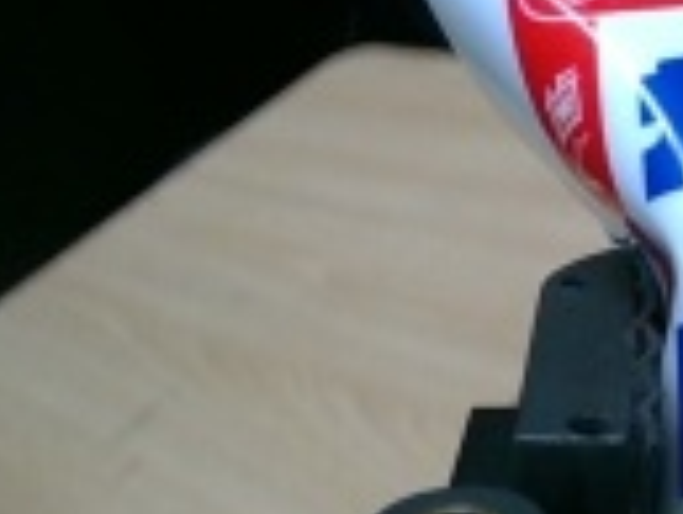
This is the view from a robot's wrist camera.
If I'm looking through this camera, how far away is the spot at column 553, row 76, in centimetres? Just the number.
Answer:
9.0
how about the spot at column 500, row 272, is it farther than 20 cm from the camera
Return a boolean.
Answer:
True
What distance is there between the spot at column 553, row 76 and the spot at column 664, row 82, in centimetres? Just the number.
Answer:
0.9
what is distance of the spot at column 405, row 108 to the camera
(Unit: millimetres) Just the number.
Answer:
636
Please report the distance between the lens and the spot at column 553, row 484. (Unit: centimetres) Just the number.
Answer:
7.4
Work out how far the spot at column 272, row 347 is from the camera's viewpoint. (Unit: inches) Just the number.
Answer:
19.4
